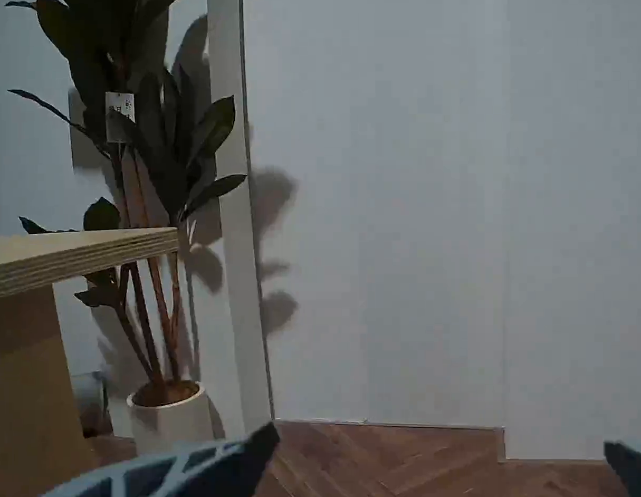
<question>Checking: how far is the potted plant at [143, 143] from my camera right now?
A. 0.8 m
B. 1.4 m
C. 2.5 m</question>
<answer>B.</answer>
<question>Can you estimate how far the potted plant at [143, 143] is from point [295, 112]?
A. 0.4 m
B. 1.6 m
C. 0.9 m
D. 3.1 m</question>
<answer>A.</answer>
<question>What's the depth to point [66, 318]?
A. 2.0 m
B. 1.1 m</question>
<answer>A.</answer>
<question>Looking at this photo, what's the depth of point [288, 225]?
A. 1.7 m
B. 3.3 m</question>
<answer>A.</answer>
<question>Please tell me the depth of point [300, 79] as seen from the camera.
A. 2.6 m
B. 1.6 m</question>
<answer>B.</answer>
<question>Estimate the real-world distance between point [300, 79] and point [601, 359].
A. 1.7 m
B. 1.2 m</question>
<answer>B.</answer>
